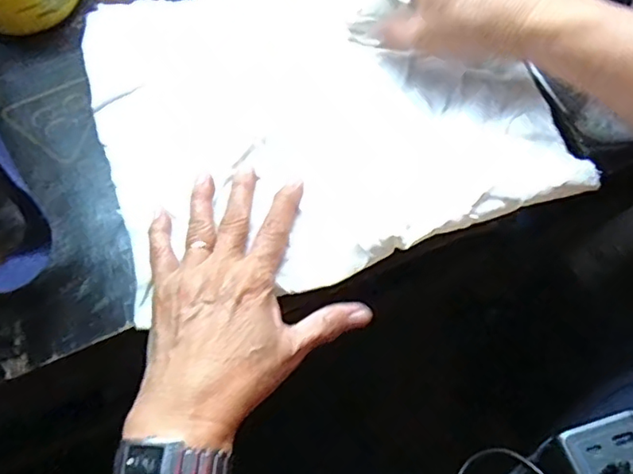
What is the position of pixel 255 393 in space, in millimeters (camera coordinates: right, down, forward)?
(-33, 86, 316)

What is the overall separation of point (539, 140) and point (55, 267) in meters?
0.33

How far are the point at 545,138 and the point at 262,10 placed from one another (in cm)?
23.8

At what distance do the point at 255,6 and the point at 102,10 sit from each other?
13.1cm

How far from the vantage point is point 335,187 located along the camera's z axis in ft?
1.31

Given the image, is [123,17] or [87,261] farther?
[123,17]

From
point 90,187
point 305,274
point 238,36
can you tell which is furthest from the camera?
point 238,36

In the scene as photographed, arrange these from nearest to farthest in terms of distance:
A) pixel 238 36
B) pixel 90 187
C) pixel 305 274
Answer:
pixel 305 274 < pixel 90 187 < pixel 238 36

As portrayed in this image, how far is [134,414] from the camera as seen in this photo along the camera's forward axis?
29.6cm

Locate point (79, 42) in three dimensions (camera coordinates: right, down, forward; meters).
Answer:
(-0.190, -0.156, 0.462)

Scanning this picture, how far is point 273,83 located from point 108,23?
0.494ft

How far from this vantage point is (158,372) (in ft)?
1.02

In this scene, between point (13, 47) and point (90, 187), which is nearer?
point (90, 187)

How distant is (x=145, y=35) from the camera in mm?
461

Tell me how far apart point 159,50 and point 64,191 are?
136mm

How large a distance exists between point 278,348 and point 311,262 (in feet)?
0.22

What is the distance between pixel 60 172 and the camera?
41.4cm

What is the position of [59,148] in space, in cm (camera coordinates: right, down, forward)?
(-18.8, -6.5, 42.3)

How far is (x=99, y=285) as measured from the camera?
14.81 inches

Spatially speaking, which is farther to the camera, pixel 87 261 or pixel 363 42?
pixel 363 42

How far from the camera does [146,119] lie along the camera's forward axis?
0.43m

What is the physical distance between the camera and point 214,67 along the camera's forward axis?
0.45 meters

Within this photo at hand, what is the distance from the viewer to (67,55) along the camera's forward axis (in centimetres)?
45.8
